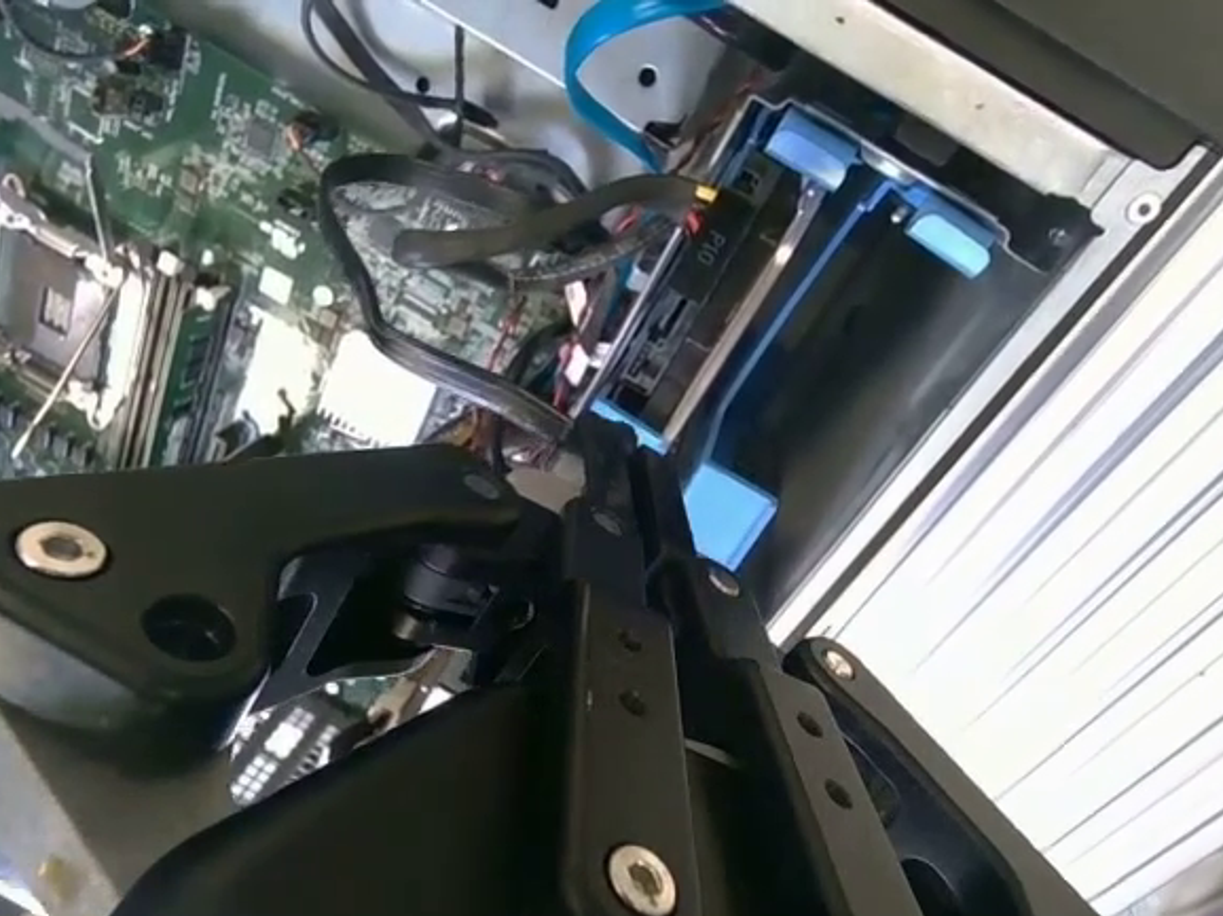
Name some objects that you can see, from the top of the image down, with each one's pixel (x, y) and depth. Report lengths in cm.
- blue plastic drive bracket: [796, 142]; 15.8 cm
- blue plastic drive bracket: [965, 244]; 15.8 cm
- blue plastic drive bracket: [726, 513]; 20.2 cm

